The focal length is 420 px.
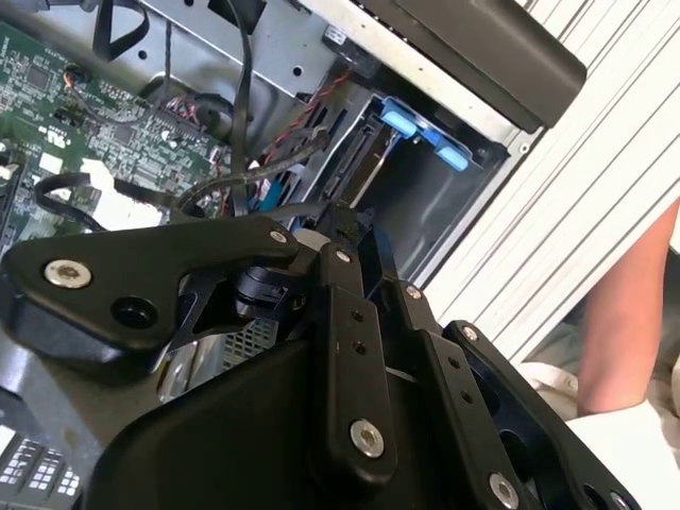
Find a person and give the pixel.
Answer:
(627, 330)

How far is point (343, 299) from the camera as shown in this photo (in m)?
0.096

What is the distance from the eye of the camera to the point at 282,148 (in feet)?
0.840

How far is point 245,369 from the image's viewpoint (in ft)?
0.248

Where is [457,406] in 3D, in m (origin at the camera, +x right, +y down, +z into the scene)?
(0.022, 0.029, 0.078)

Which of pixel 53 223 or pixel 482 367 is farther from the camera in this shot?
pixel 53 223

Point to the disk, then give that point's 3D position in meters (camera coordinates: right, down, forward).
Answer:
(363, 159), at (0.012, -0.045, 0.199)

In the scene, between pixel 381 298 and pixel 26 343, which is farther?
pixel 381 298

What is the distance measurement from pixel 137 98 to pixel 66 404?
28.2cm

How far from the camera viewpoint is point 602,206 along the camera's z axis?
411 millimetres

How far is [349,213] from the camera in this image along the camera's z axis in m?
0.156

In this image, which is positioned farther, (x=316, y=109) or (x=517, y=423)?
(x=316, y=109)

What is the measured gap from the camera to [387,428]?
0.223 feet

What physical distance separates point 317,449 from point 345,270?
5.9cm

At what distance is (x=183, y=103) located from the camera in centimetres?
28.9

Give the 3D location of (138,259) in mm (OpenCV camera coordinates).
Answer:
(-38, 1, 79)

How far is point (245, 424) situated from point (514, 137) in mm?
171

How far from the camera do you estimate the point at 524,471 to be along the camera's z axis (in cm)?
9.1
